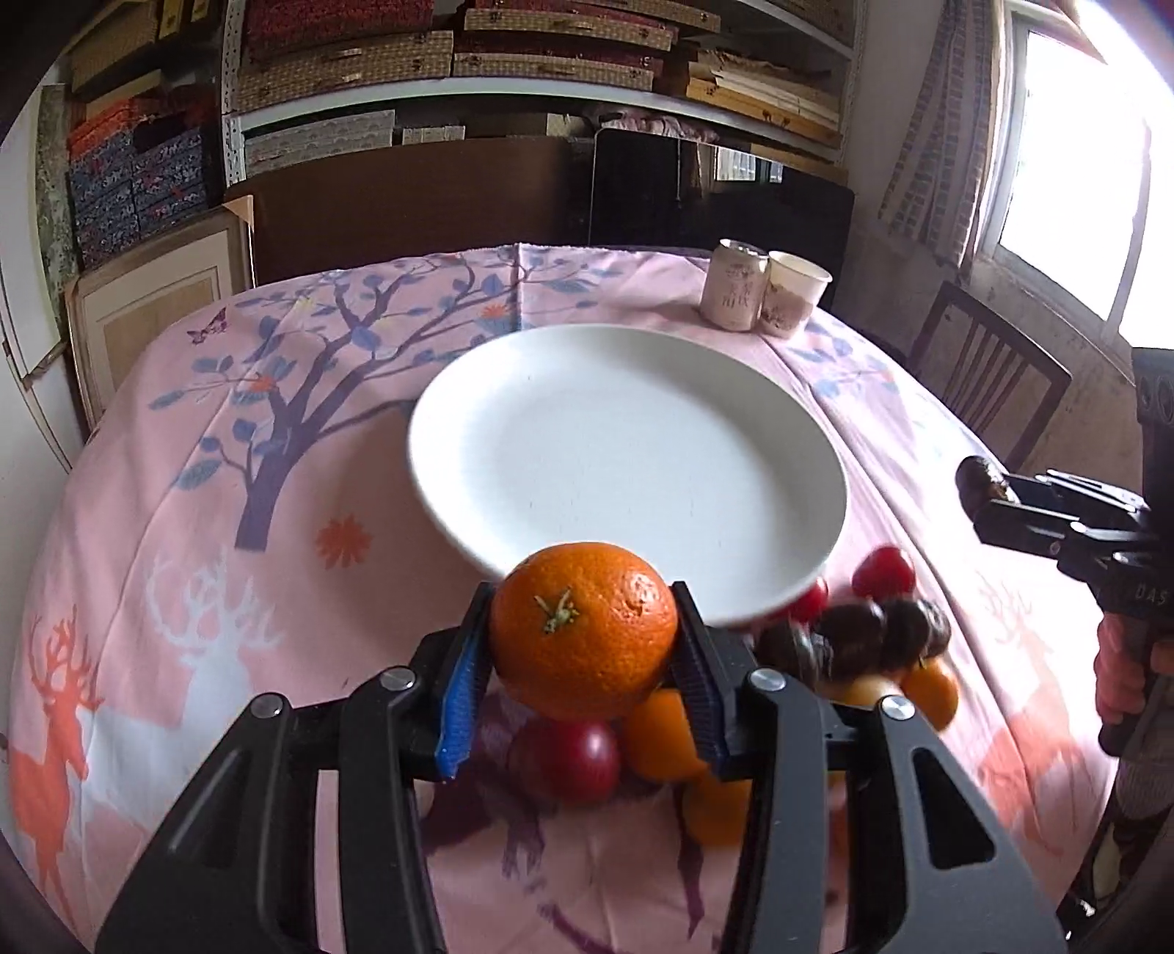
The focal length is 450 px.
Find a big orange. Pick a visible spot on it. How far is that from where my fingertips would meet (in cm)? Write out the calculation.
Where the fingertips would meet: pixel (580, 601), depth ≈ 13.1 cm
Big orange: pixel (585, 621), depth ≈ 9.0 cm
Forward = object depth - fingertip depth = 9.0 - 13.1 = -4.1 cm
Right of the fingertips ≈ 0.1 cm
Down from the fingertips ≈ -0.7 cm
Straight-line distance = sqrt(forward^2 + right^2 + down^2) = sqrt((-4.1)^2 + 0.1^2 + (-0.7)^2) = 4.2 cm
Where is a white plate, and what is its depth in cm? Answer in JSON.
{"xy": [646, 442], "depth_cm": 28.6}
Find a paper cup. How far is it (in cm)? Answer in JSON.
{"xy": [797, 282], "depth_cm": 39.5}
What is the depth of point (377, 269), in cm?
47.4
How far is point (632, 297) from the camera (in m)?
0.47
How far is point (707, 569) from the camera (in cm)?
21.7
